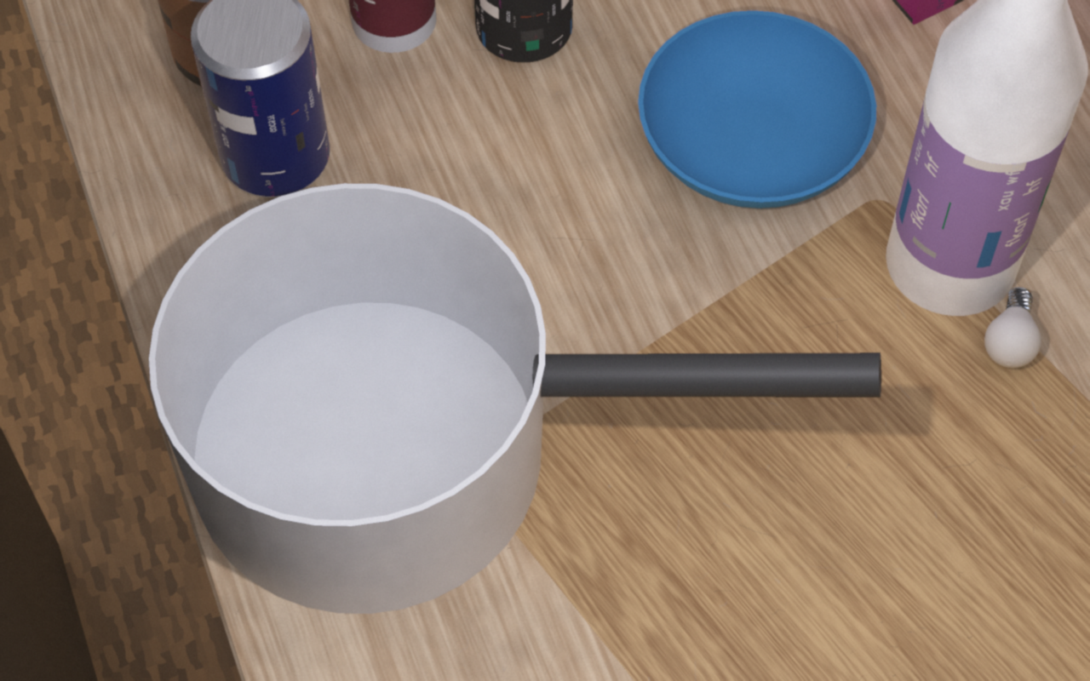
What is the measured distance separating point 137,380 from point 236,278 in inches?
41.77

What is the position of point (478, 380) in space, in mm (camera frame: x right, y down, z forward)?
(-38, 23, 1158)

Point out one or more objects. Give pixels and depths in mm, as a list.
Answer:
- bulb [1014, 332]: 1142 mm
- pot [389, 392]: 1155 mm

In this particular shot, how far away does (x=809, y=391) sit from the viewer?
1009mm

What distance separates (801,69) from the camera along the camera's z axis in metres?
1.255

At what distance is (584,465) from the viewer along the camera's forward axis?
1136 millimetres

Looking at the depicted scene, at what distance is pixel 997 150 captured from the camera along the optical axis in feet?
3.425

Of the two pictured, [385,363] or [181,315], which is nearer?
[181,315]

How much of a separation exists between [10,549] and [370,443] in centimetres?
54.6

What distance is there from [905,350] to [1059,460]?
4.16 inches

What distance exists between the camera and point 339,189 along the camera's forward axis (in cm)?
109.1

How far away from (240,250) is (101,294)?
1138mm

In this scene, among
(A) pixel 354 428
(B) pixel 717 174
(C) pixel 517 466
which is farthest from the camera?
(B) pixel 717 174

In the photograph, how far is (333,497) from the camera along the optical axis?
1122mm

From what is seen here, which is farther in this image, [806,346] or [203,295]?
[806,346]

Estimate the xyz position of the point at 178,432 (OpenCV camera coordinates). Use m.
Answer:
(-0.193, 0.049, 1.084)

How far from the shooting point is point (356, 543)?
101.0 cm

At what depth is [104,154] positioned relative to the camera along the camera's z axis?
124.4cm
